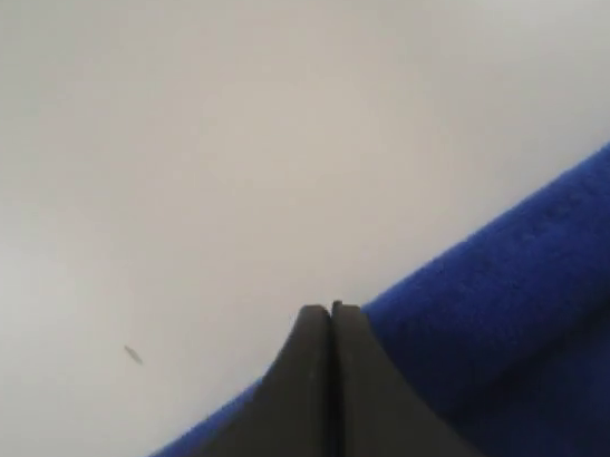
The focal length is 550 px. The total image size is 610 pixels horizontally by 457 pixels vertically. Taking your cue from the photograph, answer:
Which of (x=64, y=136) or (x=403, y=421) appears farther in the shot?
(x=64, y=136)

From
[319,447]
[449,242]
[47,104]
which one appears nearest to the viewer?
[319,447]

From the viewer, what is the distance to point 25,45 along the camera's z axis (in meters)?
0.18

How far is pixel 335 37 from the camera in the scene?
0.16 metres

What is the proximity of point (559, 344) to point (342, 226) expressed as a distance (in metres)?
0.06

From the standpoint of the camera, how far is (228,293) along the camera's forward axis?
0.486 feet

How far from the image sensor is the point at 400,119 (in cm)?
14.9

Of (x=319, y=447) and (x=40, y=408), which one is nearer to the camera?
(x=319, y=447)

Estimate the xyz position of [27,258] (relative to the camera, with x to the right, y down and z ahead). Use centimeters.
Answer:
(-8.0, 0.8, 16.2)

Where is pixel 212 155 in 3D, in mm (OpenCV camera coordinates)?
(-27, -21, 158)

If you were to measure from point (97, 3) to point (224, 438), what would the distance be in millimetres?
155

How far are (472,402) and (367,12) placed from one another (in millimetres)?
109

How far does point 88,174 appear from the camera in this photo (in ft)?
0.54

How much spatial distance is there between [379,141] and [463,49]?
0.115 ft

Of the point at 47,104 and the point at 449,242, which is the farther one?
the point at 47,104

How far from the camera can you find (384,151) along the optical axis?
0.486ft

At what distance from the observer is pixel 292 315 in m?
0.14

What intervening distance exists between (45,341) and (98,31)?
95mm

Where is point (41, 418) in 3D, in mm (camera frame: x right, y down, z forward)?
(-69, 50, 151)

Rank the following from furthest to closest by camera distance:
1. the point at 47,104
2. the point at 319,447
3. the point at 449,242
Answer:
the point at 47,104, the point at 449,242, the point at 319,447

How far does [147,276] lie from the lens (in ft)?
0.50

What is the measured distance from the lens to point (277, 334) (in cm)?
14.3
